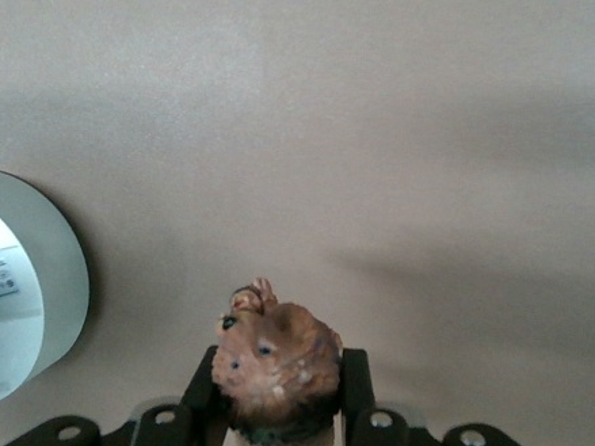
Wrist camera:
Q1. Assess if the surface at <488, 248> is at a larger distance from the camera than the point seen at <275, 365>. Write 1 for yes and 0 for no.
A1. 1

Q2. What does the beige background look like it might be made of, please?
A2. Smooth, plain sheet material

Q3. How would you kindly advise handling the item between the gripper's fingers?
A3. Grip it gently and avoid dropping it.

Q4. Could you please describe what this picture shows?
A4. A black gripper is holding a small brown animal-like figurine above a plain beige surface, with a pale round object partly visible at the left edge.

